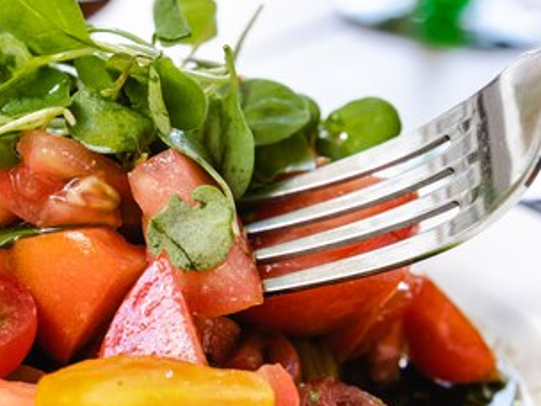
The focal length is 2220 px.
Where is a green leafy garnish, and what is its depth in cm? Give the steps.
Pixel: (193, 230)
Edges: (150, 250), (230, 212)
Span in the image = √((230 - 150)² + (250 - 212)²) = 89 px
True span ≈ 1.7 cm
Depth = focal length · true span / span in the image = 2220 · 1.7 / 89 = 42.4 cm
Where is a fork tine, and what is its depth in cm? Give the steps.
Pixel: (371, 159)
Edges: (246, 203), (468, 118)
Span in the image = √((468 - 246)² + (203 - 118)²) = 238 px
True span ≈ 4.8 cm
Depth = focal length · true span / span in the image = 2220 · 4.8 / 238 = 44.8 cm
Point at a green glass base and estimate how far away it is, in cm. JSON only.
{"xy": [442, 15], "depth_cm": 75.7}
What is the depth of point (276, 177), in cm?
45.8
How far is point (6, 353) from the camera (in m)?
0.417
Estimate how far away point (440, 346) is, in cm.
46.4
